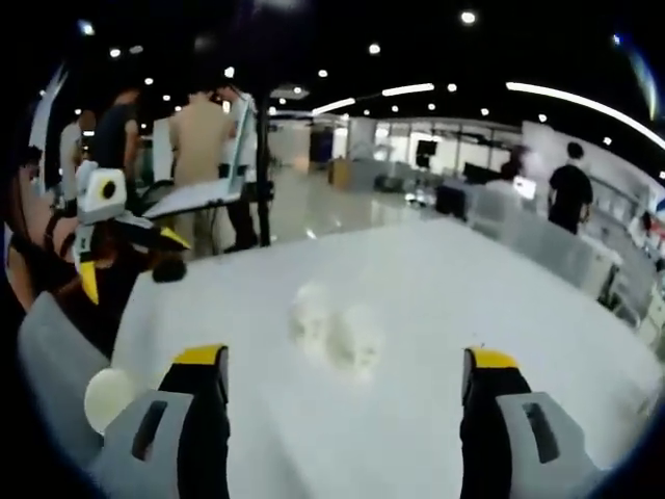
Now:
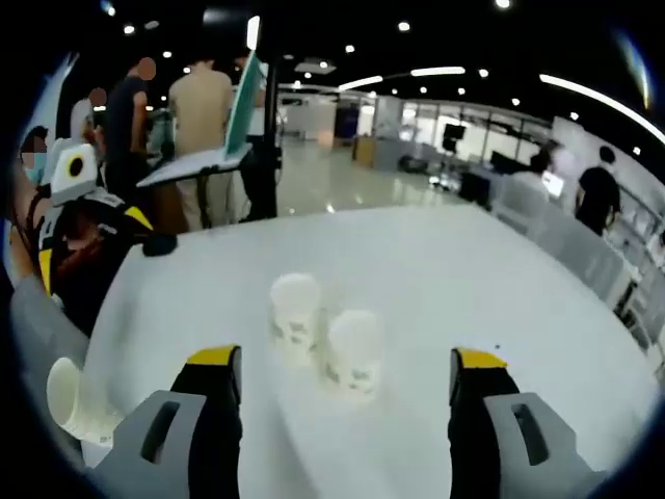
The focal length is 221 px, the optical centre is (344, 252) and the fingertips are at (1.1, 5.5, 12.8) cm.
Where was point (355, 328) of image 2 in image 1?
[355, 337]
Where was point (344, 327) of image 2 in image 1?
[346, 337]
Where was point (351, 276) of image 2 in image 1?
[347, 290]
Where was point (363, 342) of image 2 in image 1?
[362, 348]
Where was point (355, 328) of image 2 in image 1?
[355, 337]
